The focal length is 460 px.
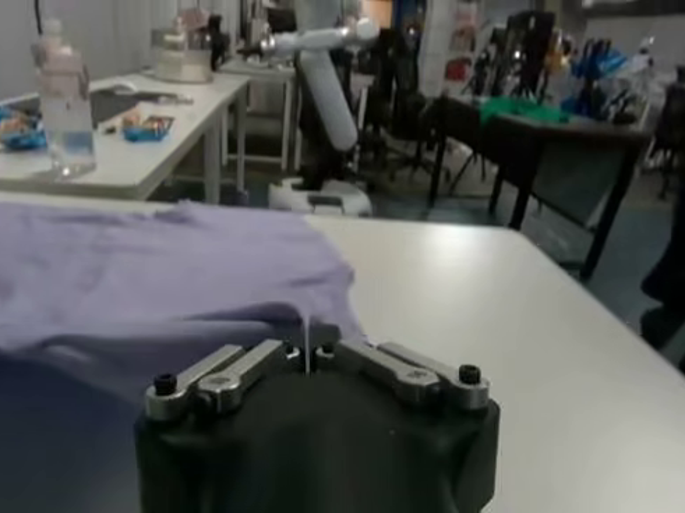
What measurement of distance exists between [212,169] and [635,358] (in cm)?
168.3

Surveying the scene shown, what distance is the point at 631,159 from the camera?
2.227 metres

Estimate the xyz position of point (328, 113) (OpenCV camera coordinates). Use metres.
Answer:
(-0.071, -0.691, 2.244)

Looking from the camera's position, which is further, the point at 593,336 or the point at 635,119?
the point at 635,119

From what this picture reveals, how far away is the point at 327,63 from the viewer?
2.144 meters

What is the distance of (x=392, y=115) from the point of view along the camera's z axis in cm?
378.9

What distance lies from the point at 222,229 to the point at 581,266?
7.782ft

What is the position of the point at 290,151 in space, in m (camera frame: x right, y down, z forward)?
(-0.463, -0.933, 4.094)

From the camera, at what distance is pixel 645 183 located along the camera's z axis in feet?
15.597

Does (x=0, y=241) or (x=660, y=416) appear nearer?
(x=660, y=416)

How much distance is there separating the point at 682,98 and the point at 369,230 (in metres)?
4.882

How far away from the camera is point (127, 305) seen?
0.413 metres

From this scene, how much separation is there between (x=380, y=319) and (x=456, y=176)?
353.2cm

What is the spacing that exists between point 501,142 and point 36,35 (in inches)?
106.98

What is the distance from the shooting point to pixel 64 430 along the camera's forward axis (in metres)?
0.284

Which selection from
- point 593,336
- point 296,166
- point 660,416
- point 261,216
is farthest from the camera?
point 296,166

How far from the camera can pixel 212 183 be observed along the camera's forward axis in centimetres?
187.2

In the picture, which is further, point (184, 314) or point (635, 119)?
point (635, 119)

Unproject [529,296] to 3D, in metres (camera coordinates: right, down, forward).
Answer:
(0.207, 0.044, 0.524)

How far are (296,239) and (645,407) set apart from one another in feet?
1.291

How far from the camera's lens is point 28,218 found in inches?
22.12

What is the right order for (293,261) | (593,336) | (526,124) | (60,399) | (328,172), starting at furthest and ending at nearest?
(328,172) > (526,124) > (293,261) > (593,336) > (60,399)

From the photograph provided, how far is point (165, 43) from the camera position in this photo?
6.711 ft
